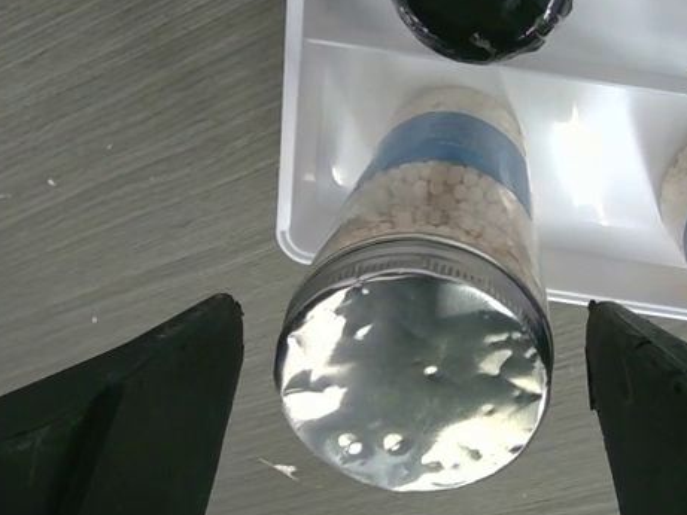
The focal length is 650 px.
[request] What's the camera depth reading for the surface at (483,51)? Use a full sentence.
[reply] Relative to the camera, the surface at (483,51) sits at a depth of 13.8 centimetres.
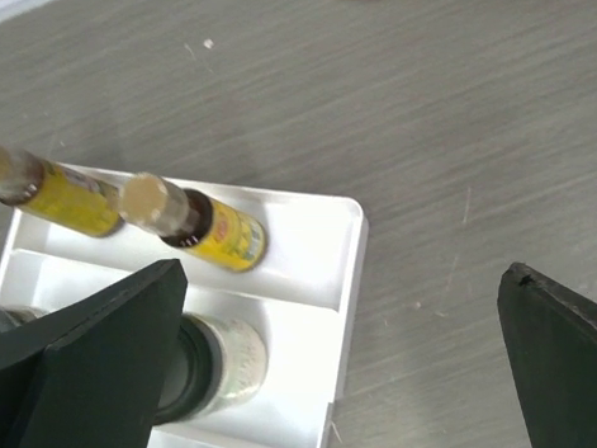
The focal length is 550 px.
[request] What's the camera depth reading for the surface at (595,387)? Use a full sentence.
[reply] Relative to the camera, the surface at (595,387) sits at a depth of 8.9 centimetres.
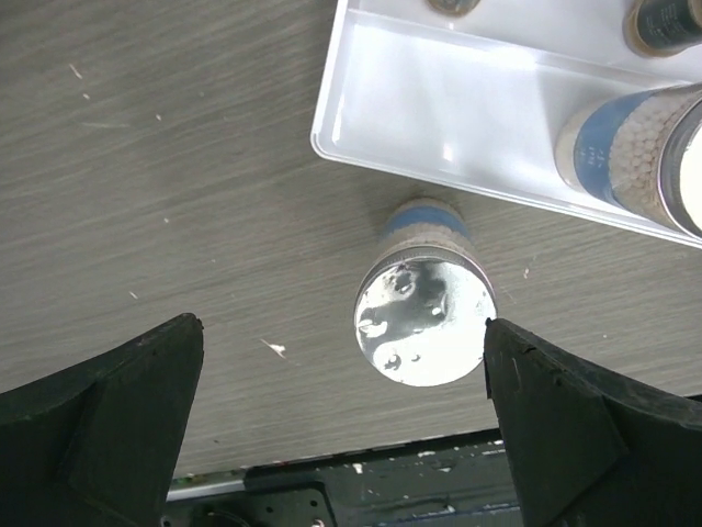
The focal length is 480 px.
[request] What's the camera depth reading for the surface at (207,99)? Use a full sentence.
[reply] Relative to the camera, the surface at (207,99) sits at a depth of 32.4 centimetres.
